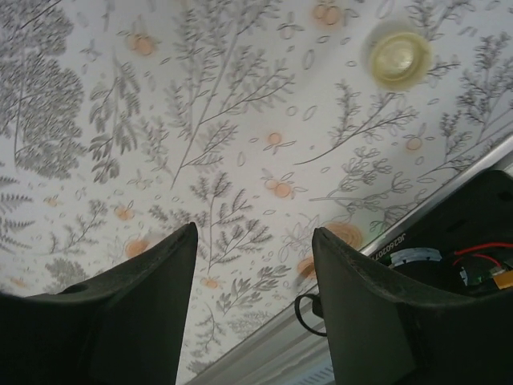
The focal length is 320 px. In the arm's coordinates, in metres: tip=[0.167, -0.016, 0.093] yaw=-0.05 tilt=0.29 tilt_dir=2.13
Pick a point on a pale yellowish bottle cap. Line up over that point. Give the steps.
Pale yellowish bottle cap: at (401, 55)
Where the gripper would land: (276, 147)
Gap right in the image ≈ 0.067 m
Gap up in the image ≈ 0.062 m
Image right, in the arm's axes = (cos(yaw), sin(yaw)) = (cos(-0.05), sin(-0.05)) = (0.999, -0.050)
Image up, in the arm's axes = (-sin(yaw), cos(yaw)) = (0.050, 0.999)
Move = gap right × image right + gap up × image up = 0.067 × (0.999, -0.050) + 0.062 × (0.050, 0.999) = (0.070, 0.059) m
Goal = tip + move = (0.167, -0.016) + (0.070, 0.059) = (0.237, 0.043) m
Distance to move = √(0.070² + 0.059²) = 0.092 m
Lined up already (within 0.02 m)? 0.092 ≥ 0.02, so no
